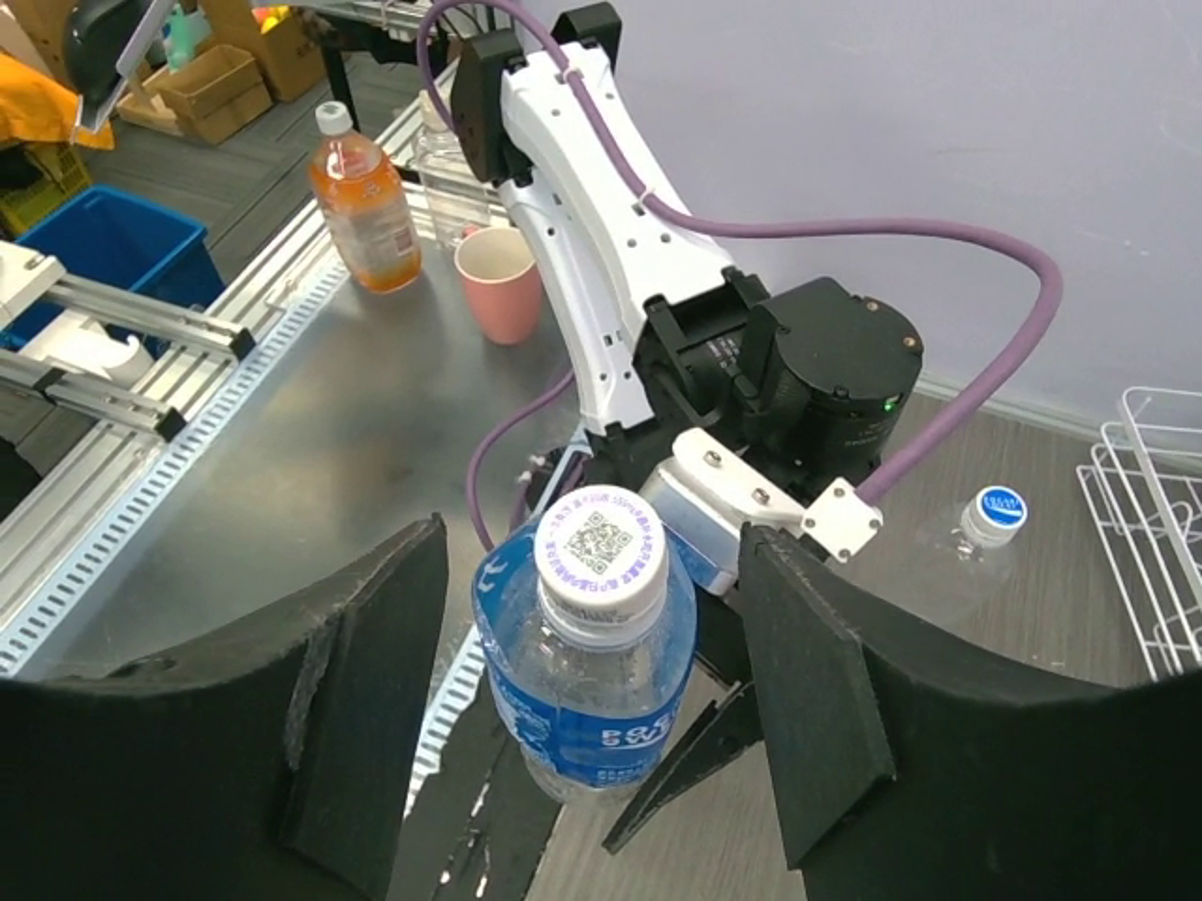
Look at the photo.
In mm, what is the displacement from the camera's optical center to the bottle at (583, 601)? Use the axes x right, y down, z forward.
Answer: (-4, 31, 153)
